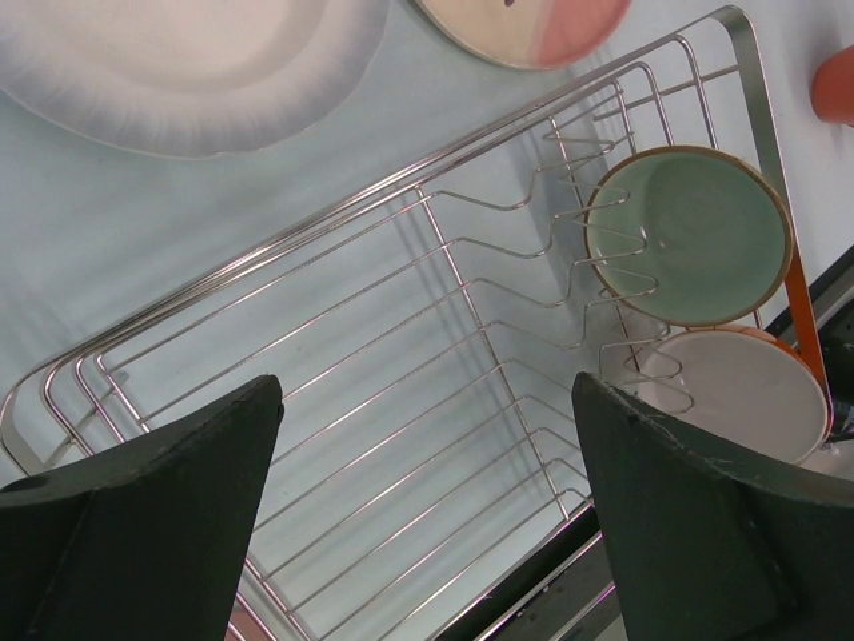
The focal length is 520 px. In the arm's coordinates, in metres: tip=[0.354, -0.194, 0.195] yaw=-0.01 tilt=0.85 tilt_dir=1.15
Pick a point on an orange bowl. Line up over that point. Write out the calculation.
Orange bowl: pixel (742, 394)
Spot straight below the gripper: (302, 322)
Error right in the image ≈ 0.299 m
Error up in the image ≈ -0.062 m
Image right, in the arm's axes = (cos(yaw), sin(yaw)) = (cos(-0.01), sin(-0.01)) = (1.000, -0.010)
Image up, in the arm's axes = (-sin(yaw), cos(yaw)) = (0.010, 1.000)
Move = error right · image right + error up · image up = 0.299 · (1.000, -0.010) + (-0.062) · (0.010, 1.000) = (0.298, -0.065) m
Target = tip + move = (0.354, -0.194) + (0.298, -0.065) = (0.652, -0.259) m
Distance to move = √(0.298² + (-0.065)²) = 0.305 m
Lined up already (within 0.02 m)? 0.305 ≥ 0.02, so no
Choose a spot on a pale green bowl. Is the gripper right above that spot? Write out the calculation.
Pale green bowl: pixel (687, 234)
Spot straight below the gripper: (302, 322)
Error right in the image ≈ 0.230 m
Error up in the image ≈ 0.051 m
Image right, in the arm's axes = (cos(yaw), sin(yaw)) = (cos(-0.01), sin(-0.01)) = (1.000, -0.010)
Image up, in the arm's axes = (-sin(yaw), cos(yaw)) = (0.010, 1.000)
Move = error right · image right + error up · image up = 0.230 · (1.000, -0.010) + 0.051 · (0.010, 1.000) = (0.231, 0.049) m
Target = tip + move = (0.354, -0.194) + (0.231, 0.049) = (0.585, -0.145) m
Distance to move = √(0.231² + 0.049²) = 0.236 m
Lined up (within 0.02 m)? 0.236 ≥ 0.02, so no
